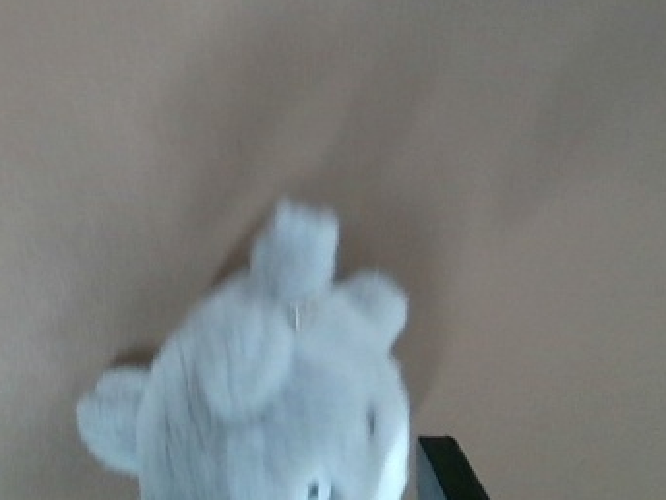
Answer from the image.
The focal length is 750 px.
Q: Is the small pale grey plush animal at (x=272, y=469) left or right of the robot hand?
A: Right
